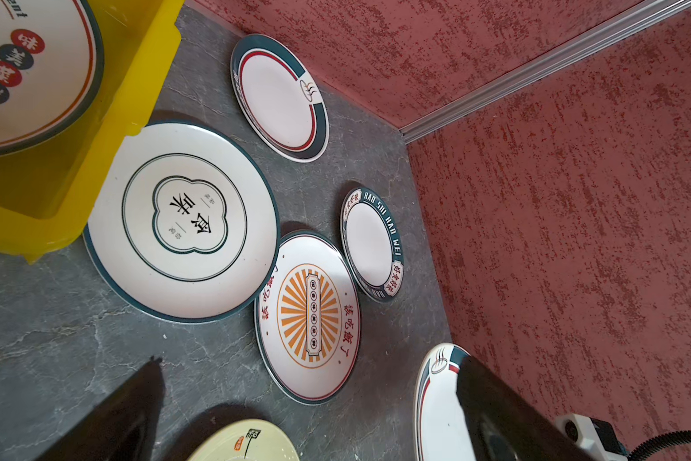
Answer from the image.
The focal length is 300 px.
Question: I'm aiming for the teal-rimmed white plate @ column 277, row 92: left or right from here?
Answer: Left, that's it.

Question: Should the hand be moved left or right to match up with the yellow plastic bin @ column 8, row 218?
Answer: I'm going with left.

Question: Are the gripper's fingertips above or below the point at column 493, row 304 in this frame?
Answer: In the frame, the gripper's fingertips are below the point at column 493, row 304.

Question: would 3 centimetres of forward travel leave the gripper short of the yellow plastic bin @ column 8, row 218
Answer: yes

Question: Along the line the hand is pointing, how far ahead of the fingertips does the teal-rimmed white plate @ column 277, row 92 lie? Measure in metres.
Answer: That'd be 0.404 metres.

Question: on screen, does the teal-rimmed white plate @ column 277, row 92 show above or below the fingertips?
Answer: The teal-rimmed white plate @ column 277, row 92 appears above the fingertips in the image.

